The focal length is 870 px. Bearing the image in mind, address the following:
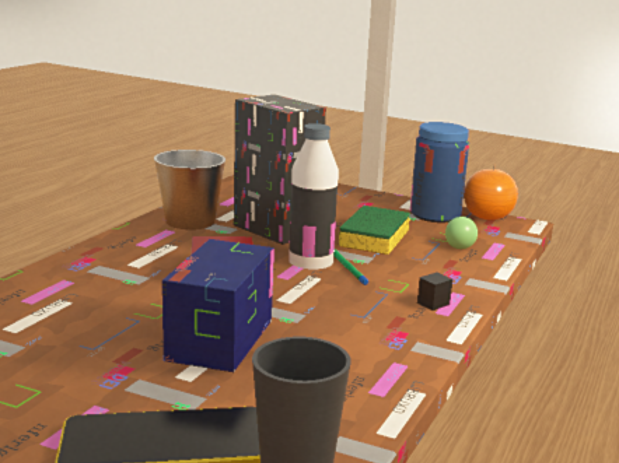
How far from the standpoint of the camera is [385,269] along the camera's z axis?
106.4 cm

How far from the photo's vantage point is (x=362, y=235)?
1.115 metres

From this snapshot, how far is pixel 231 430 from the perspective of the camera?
702 millimetres

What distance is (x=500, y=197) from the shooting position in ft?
4.012

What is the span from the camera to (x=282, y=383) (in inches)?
22.45

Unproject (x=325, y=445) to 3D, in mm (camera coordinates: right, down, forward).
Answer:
(11, 148, 597)

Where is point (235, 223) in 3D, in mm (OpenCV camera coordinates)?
(-98, -11, 1183)

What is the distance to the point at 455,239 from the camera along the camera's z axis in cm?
112.2

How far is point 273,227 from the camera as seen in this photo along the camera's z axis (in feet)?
3.711

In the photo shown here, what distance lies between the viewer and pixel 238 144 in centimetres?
114.4

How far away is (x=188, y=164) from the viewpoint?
1208 millimetres

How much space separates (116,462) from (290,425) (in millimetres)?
156

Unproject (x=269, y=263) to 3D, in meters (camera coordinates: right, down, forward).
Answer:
(-0.040, 0.032, 0.877)

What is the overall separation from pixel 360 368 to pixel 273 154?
370mm
